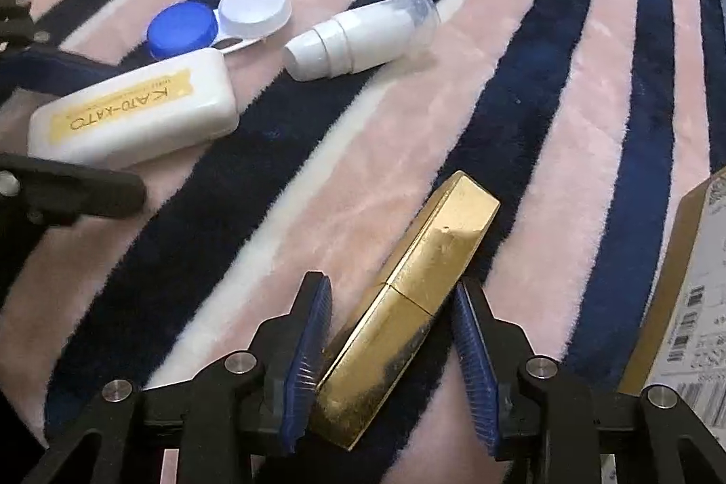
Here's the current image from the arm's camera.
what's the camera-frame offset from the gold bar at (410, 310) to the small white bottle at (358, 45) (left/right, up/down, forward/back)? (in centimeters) left by 1.7cm, then up by 8.5cm, then forward by 4.1cm
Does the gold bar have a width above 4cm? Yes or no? no
